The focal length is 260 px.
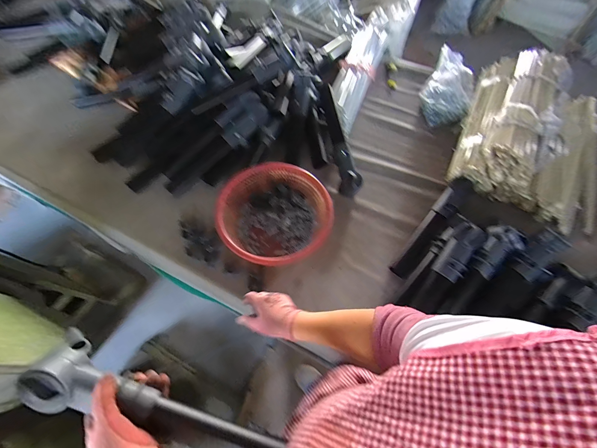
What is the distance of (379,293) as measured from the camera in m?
0.700

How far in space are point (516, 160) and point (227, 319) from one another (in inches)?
53.67

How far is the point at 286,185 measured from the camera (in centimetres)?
79.3

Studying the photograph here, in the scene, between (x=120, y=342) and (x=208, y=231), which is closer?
(x=208, y=231)

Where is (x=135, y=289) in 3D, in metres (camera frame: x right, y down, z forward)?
(-0.834, 0.336, 1.351)

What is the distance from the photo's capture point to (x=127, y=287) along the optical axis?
134.9 cm

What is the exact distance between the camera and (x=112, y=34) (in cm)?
112.4

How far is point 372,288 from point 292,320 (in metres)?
0.291

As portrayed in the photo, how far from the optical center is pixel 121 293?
1.317 metres

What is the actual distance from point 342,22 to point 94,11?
1.425 metres

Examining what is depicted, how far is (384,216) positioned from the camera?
2.707ft

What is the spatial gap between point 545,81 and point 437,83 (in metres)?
0.347

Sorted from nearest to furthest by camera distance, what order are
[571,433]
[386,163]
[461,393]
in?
[571,433] → [461,393] → [386,163]

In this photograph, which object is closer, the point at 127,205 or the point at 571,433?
the point at 571,433

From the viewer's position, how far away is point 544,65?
92.6 centimetres

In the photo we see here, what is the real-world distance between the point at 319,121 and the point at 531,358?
0.841 meters

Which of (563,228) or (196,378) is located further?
(196,378)

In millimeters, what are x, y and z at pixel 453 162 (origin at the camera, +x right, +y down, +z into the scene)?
(487, -195, 830)

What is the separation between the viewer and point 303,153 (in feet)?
2.817

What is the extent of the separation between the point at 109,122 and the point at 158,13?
711mm

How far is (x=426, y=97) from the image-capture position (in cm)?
106.4

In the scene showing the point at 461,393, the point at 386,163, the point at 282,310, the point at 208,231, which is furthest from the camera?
the point at 386,163

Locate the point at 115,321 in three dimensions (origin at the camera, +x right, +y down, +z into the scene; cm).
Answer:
(-86.3, 46.0, 124.2)
